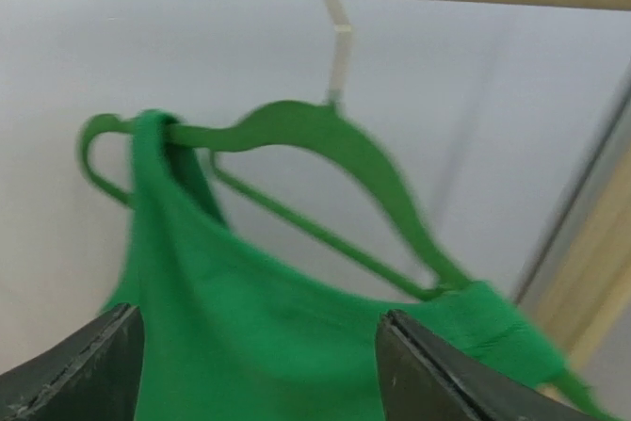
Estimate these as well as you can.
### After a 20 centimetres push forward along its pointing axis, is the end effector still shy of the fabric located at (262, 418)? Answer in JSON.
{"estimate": false}

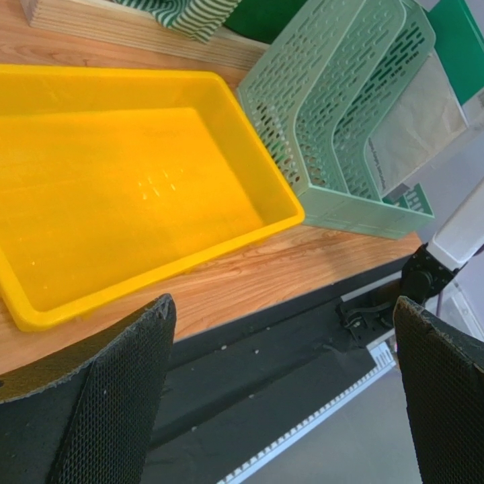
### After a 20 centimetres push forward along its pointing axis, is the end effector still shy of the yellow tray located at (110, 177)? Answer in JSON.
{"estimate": true}

